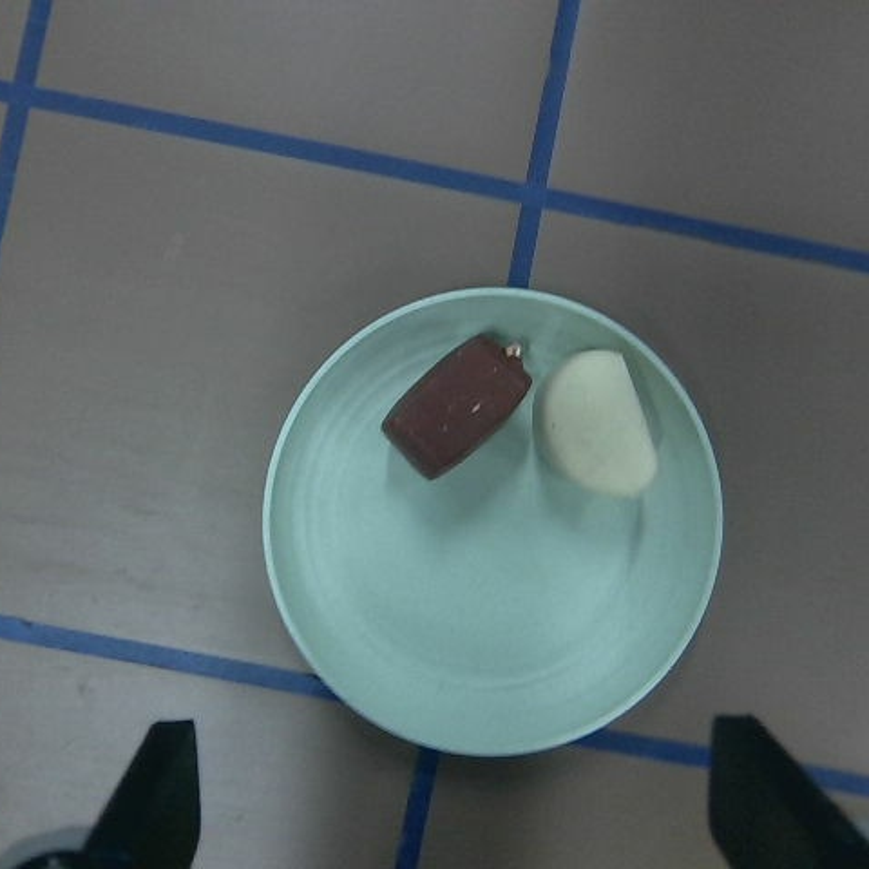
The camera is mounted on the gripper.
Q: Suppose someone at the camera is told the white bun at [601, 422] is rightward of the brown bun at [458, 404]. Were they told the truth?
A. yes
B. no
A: A
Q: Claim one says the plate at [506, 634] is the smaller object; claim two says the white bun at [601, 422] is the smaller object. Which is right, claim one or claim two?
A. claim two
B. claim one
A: A
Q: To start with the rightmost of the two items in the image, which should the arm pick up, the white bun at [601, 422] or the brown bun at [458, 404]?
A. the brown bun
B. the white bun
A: B
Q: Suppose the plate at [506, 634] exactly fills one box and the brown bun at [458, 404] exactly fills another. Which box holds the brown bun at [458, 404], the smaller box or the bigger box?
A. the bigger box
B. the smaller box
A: B
